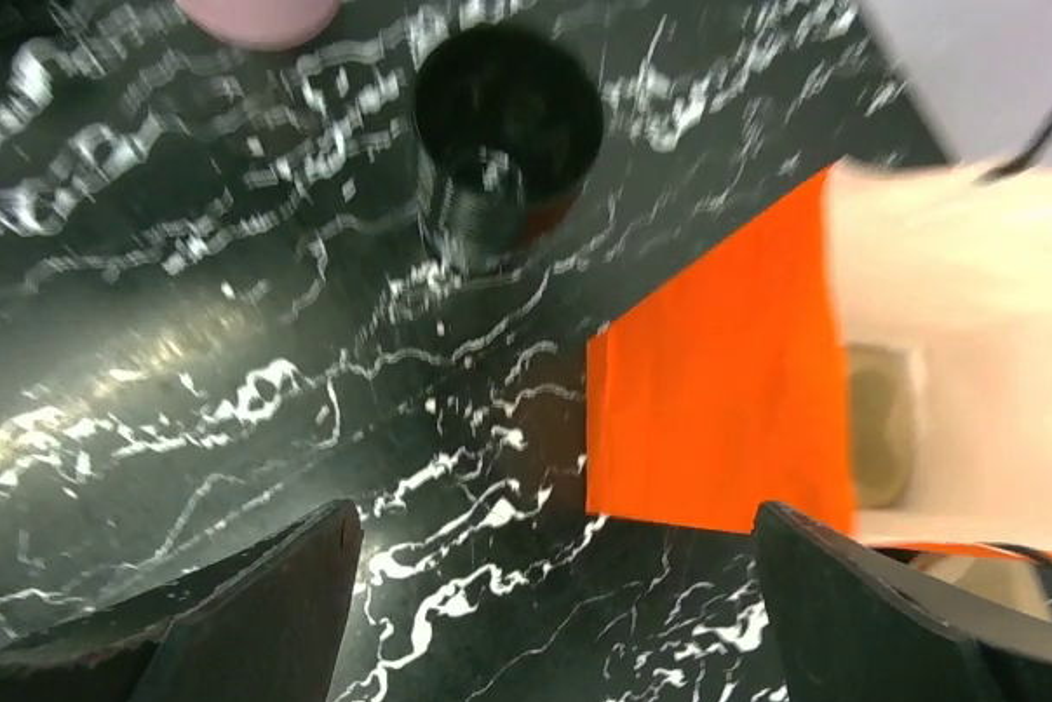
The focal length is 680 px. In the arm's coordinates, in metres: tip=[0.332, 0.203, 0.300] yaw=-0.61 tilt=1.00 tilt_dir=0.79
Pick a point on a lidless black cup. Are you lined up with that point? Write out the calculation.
Lidless black cup: pixel (507, 108)
Where the gripper would land if lowered straight down: (448, 507)
Gap right in the picture ≈ 0.019 m
Gap up in the picture ≈ 0.203 m
Picture right, in the arm's axes = (cos(yaw), sin(yaw)) = (cos(-0.61), sin(-0.61)) = (0.820, -0.573)
Picture up, in the arm's axes = (-sin(yaw), cos(yaw)) = (0.573, 0.820)
Move = gap right × picture right + gap up × picture up = 0.019 × (0.820, -0.573) + 0.203 × (0.573, 0.820) = (0.132, 0.156) m
New position = tip + move = (0.332, 0.203) + (0.132, 0.156) = (0.464, 0.359) m
Length of the move = √(0.132² + 0.156²) = 0.204 m
Lined up (within 0.02 m)? 0.204 ≥ 0.02, so no
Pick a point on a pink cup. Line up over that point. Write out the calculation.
Pink cup: pixel (255, 25)
Where the gripper would land if lowered straight down: (448, 507)
Gap right in the picture ≈ -0.119 m
Gap up in the picture ≈ 0.286 m
Picture right, in the arm's axes = (cos(yaw), sin(yaw)) = (cos(-0.61), sin(-0.61)) = (0.820, -0.573)
Picture up, in the arm's axes = (-sin(yaw), cos(yaw)) = (0.573, 0.820)
Move = gap right × picture right + gap up × picture up = -0.119 × (0.820, -0.573) + 0.286 × (0.573, 0.820) = (0.066, 0.303) m
New position = tip + move = (0.332, 0.203) + (0.066, 0.303) = (0.398, 0.506) m
Length of the move = √(0.066² + 0.303²) = 0.310 m
Lined up already (within 0.02 m)? 0.310 ≥ 0.02, so no
